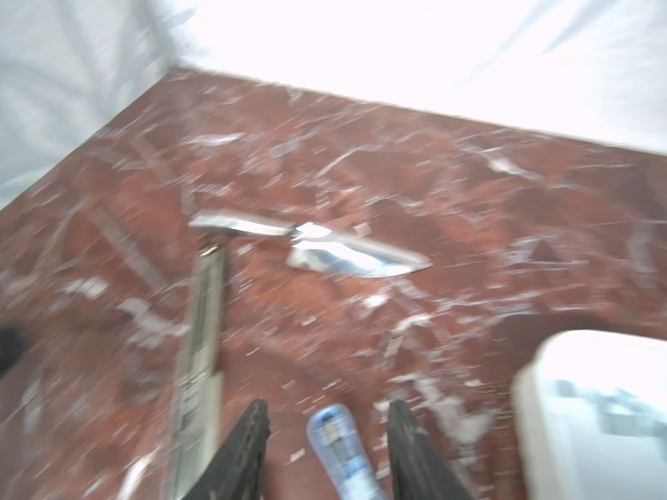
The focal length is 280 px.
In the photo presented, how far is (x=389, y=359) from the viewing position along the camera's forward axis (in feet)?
0.946

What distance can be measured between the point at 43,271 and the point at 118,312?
5.14 inches

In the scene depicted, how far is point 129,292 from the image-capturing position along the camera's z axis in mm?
328

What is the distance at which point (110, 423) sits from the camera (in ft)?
0.842

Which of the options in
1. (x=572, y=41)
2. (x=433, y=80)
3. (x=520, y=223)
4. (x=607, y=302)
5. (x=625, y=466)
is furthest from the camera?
(x=433, y=80)

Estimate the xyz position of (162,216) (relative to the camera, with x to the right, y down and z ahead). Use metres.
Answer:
(-0.242, -0.044, 0.389)

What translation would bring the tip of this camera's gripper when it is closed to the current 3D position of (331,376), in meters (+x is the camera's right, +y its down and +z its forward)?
(0.001, 0.067, 0.186)

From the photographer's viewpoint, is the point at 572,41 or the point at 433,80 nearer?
the point at 572,41

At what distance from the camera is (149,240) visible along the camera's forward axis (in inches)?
14.48

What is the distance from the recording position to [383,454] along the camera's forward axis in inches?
9.70

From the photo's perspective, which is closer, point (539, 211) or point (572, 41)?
point (539, 211)

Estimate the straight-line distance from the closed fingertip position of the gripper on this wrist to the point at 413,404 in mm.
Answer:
209

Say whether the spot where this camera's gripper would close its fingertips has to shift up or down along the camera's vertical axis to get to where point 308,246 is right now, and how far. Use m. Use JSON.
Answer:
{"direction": "up", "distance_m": 0.054}

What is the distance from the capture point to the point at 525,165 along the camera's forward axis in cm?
43.9

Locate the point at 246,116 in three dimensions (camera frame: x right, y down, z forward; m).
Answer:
(-0.161, -0.228, 0.512)

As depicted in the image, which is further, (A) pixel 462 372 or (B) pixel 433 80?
(B) pixel 433 80

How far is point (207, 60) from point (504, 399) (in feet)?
2.532

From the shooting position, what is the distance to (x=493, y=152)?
45.4cm

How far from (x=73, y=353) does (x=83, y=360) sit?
1.5cm

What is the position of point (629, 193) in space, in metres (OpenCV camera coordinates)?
(0.412, -0.074, 0.409)

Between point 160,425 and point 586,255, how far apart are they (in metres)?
0.502

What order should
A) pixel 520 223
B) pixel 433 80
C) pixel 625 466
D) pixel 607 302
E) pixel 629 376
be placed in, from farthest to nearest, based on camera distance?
pixel 433 80 > pixel 520 223 > pixel 607 302 > pixel 629 376 > pixel 625 466

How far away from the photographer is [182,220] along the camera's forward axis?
0.385 metres

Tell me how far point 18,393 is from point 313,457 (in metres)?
0.302

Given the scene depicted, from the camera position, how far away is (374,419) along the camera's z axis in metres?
0.260

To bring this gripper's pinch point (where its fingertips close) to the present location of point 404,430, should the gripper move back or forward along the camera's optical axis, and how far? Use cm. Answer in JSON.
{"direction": "back", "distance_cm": 1.7}

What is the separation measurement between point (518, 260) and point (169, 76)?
72.3cm
